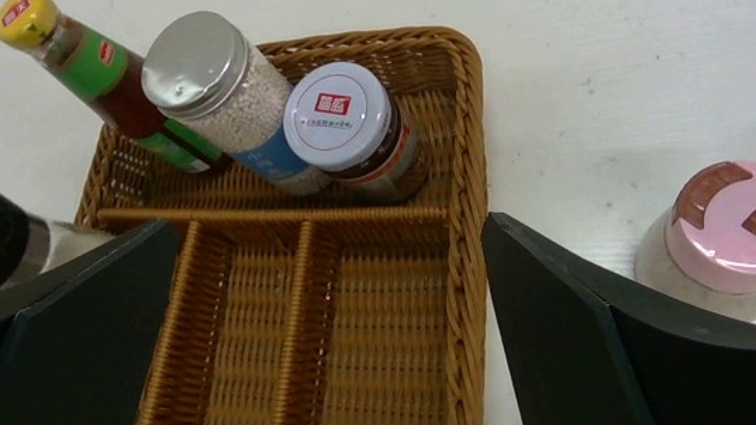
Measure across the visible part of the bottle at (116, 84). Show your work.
Actual size ≈ 18.5 cm
Edges: (8, 0), (223, 167)
Size in the image = √((223 - 8)² + (167 - 0)²) = 272 px
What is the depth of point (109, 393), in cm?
10.7
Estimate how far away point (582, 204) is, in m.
0.338
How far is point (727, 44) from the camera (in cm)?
34.5
